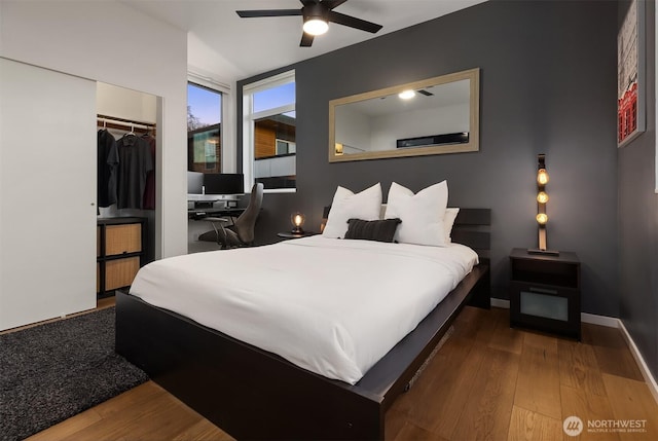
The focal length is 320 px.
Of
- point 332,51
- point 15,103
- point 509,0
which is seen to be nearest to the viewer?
point 15,103

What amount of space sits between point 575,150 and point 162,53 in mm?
3932

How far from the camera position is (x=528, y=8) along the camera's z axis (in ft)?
8.96

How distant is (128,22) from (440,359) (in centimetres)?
389

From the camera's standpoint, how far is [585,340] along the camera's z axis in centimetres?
222

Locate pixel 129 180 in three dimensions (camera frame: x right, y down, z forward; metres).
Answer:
(-2.18, -0.44, 3.51)

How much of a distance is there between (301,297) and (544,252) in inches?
83.3

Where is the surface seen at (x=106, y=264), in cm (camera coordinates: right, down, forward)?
(-219, 44, 317)

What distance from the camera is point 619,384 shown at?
1676mm

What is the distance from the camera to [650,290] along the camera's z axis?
1.70 metres

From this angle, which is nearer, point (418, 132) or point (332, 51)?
point (418, 132)

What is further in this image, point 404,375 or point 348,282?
point 348,282

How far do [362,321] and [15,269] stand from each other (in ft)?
9.24

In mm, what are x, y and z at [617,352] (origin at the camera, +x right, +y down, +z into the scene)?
(1831, 836, 2043)

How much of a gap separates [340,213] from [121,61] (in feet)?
8.15

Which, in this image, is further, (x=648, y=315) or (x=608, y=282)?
(x=608, y=282)

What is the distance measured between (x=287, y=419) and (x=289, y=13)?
2.83m

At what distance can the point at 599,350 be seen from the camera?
208 cm

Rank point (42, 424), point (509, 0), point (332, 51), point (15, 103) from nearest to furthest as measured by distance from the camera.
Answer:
point (42, 424) < point (15, 103) < point (509, 0) < point (332, 51)

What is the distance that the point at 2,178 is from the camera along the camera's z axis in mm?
2350

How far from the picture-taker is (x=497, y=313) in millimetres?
2785

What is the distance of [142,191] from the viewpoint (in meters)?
3.54

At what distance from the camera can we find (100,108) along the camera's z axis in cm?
350
